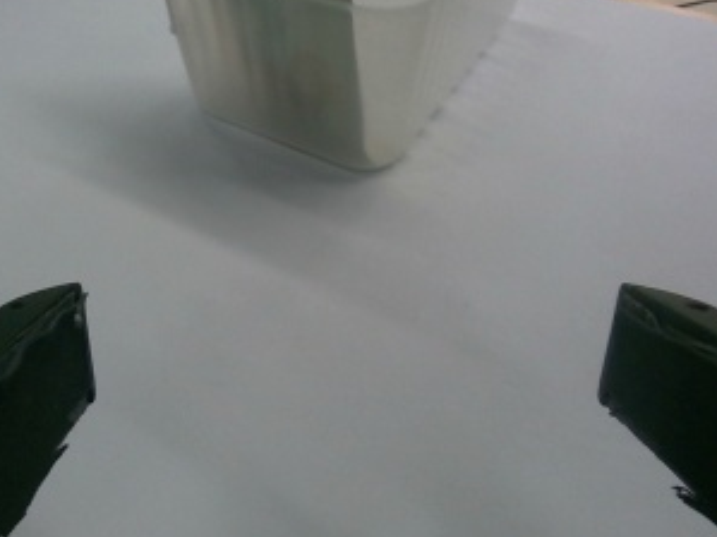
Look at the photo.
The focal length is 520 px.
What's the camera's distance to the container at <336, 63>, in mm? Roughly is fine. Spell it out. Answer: Two hundred twenty-two millimetres.
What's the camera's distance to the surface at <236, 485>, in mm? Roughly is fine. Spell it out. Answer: One hundred seventy-five millimetres.
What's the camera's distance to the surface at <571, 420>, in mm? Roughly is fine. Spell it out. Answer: Two hundred millimetres.
